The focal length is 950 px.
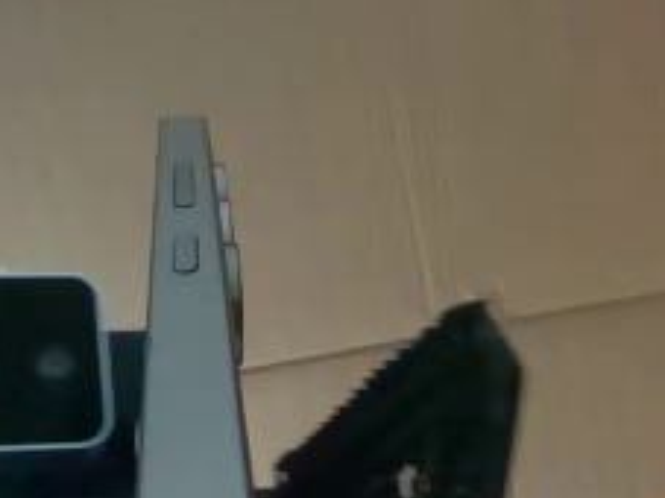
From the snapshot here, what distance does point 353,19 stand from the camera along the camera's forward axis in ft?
2.350

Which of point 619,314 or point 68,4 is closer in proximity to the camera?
point 68,4

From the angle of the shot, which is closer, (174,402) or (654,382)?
(174,402)

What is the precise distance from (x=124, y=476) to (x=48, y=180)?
0.591 meters

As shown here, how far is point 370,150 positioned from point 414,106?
4.5 centimetres

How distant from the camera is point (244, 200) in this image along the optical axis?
75.8 cm

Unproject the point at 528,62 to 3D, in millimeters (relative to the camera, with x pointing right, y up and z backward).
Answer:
(135, 131, -725)

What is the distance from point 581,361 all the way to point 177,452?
29.08 inches

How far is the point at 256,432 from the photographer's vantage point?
2.680 ft

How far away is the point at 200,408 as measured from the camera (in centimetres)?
9.4

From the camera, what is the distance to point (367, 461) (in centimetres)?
14.4

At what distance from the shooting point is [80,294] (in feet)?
0.691

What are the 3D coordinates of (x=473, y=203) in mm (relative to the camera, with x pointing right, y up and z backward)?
(102, 33, -757)

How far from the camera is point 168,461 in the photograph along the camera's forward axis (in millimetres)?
87

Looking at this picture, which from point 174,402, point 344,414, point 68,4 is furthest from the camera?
point 68,4

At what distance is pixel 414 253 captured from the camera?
769 millimetres

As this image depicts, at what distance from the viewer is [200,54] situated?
72.4cm

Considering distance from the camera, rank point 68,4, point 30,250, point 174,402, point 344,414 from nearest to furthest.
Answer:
point 174,402 < point 344,414 < point 68,4 < point 30,250

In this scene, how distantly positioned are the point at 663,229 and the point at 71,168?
453 millimetres

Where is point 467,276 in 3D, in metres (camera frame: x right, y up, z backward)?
(0.101, -0.023, -0.774)

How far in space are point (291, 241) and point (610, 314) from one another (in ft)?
0.829

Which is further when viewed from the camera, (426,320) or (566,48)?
(426,320)
